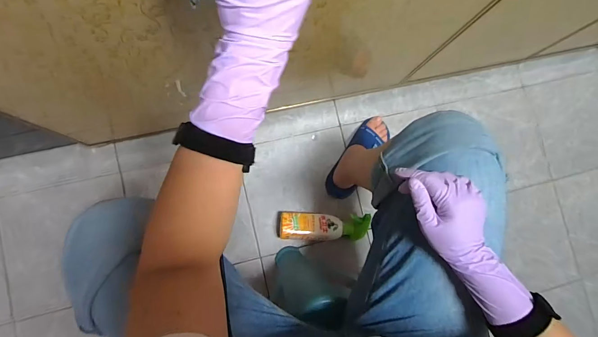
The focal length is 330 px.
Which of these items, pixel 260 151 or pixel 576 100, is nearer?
pixel 260 151

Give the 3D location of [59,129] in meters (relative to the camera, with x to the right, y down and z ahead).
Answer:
(-0.468, -0.075, 0.644)

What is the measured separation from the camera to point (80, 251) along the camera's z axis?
0.387 meters

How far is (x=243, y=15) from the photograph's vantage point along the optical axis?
0.270 metres

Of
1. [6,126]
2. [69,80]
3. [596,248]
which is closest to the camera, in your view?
[69,80]

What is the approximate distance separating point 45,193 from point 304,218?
2.091 feet

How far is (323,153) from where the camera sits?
0.936 m

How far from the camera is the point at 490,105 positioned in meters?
1.053

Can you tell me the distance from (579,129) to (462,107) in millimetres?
352

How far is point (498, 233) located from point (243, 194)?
615mm

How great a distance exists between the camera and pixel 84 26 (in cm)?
37.0

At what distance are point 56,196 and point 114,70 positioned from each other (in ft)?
1.680

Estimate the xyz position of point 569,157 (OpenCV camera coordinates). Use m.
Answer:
(0.828, -0.032, 1.011)

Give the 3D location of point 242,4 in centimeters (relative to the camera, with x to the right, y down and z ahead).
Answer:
(-4.5, -13.1, 26.5)

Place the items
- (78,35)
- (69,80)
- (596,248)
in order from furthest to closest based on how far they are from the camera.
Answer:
(596,248) > (69,80) > (78,35)

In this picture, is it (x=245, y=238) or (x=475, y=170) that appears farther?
(x=245, y=238)

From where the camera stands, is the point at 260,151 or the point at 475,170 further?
the point at 260,151

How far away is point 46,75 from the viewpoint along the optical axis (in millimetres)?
454

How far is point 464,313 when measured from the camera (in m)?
0.434

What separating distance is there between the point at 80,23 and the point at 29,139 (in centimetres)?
73.1

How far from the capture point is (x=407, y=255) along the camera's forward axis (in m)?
0.461

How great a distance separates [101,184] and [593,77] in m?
1.471

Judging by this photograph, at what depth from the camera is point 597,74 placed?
3.353ft
